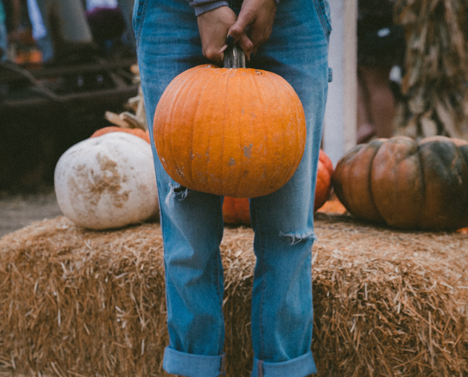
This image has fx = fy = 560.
Would you say the small orange pumpkin at [229, 130] sits under 0.5 m away from the camera? (yes/no) -> no
what depth is the spot at pixel [199, 279] at
Give it in meters. Reply in plain English. -> Close to 1.110 m.
Estimate the camera's range to the spot at pixel [149, 87]. Give it in meters. Reply in plain English. -> The spot at pixel [149, 87] sits about 1.073 m away.
What distance is the spot at pixel [313, 39] from the camera at, in meters? Reply in plain English. -> Roughly 1.040 m from the viewpoint.
Distance between the small orange pumpkin at [229, 130] and the spot at pixel [176, 87] please
Give it in meters. Reply in plain English. -> Close to 0.124 m.
